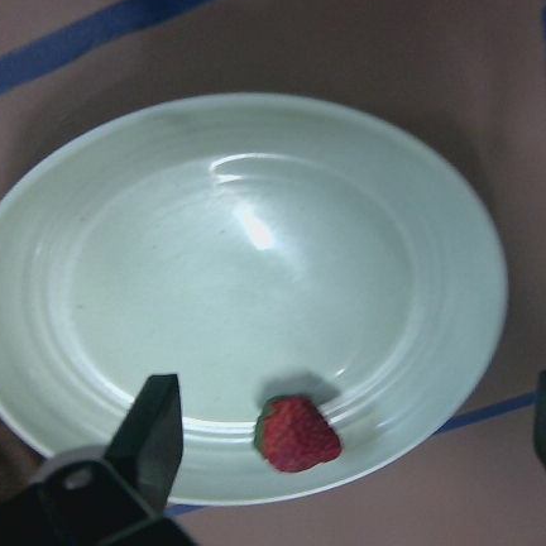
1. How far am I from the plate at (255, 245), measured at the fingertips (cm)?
The plate at (255, 245) is 8.1cm away.
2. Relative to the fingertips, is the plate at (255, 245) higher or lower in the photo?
The plate at (255, 245) is higher in the photo.
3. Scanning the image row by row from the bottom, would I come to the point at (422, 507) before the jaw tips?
Yes.
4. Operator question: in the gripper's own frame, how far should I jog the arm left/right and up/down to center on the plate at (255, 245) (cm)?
Go 3.5cm left and 2.3cm up.
